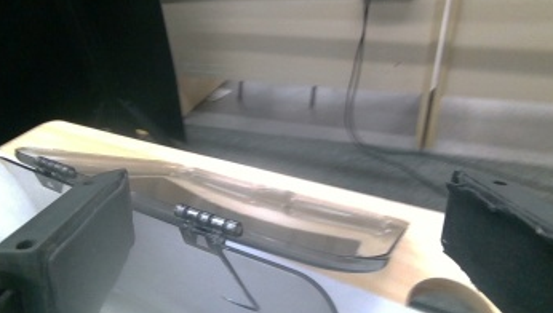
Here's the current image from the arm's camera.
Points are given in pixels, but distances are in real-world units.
distance from pixel [69, 98] to pixel [552, 267] is roughly 152.3 cm
distance from pixel [472, 50] to pixel [376, 96] is roughly 65.0 cm
distance from pixel [429, 27] to pixel [486, 83] is roughly 26.8 cm
Given pixel [429, 27] and pixel [552, 267], the farther one from the lens is pixel [429, 27].
Of pixel [472, 50] and pixel [376, 96], the more remote from the camera is pixel [376, 96].
The depth of pixel [486, 83] is 117.1 cm.
